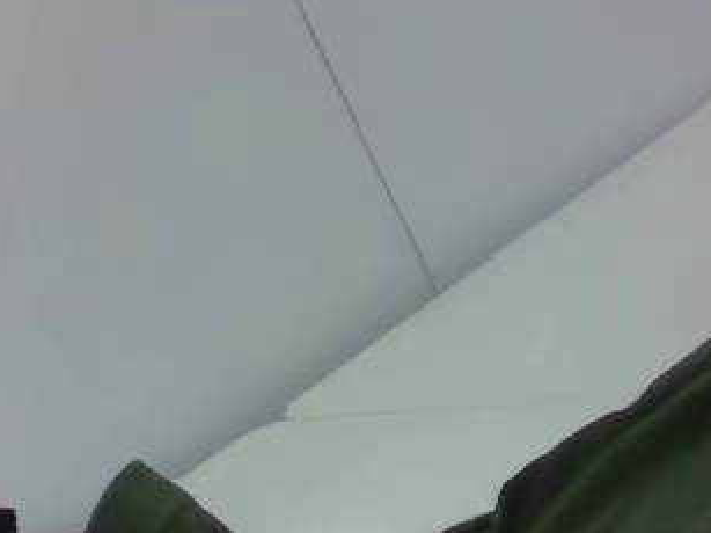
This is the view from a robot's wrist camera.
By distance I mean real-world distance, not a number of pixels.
Pixel (487, 112) and pixel (63, 205) sit about 14 inches from each other.
In camera coordinates, pixel (443, 522) has a depth of 24 inches.
The camera sees pixel (522, 207) at a depth of 44 inches.
Looking at pixel (487, 112) and pixel (63, 205), what sits nearer the lens is pixel (63, 205).
Relative to the camera, pixel (702, 100) sits at a depth of 47 inches.
The vector from pixel (186, 84) to pixel (702, 100) has a length of 18 inches.
Pixel (186, 84) sits 38 inches from the camera.
